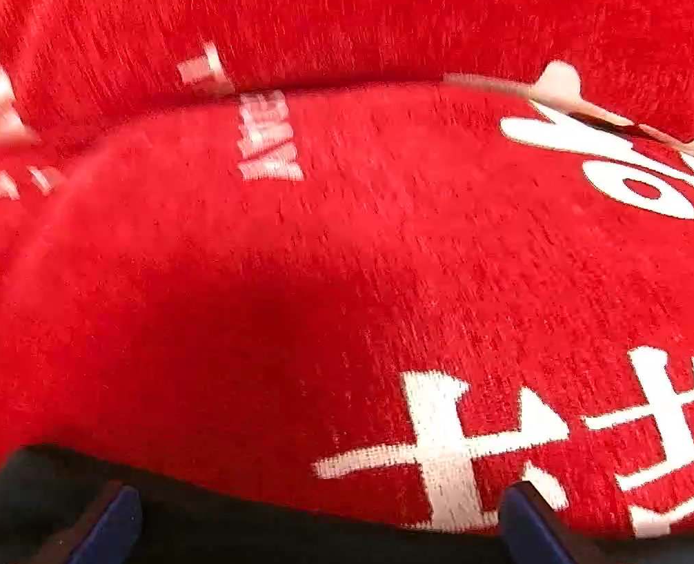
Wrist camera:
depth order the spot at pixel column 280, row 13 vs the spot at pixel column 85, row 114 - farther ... spot at pixel column 85, row 114
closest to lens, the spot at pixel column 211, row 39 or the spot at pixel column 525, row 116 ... spot at pixel column 211, row 39
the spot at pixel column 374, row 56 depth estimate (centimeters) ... 25
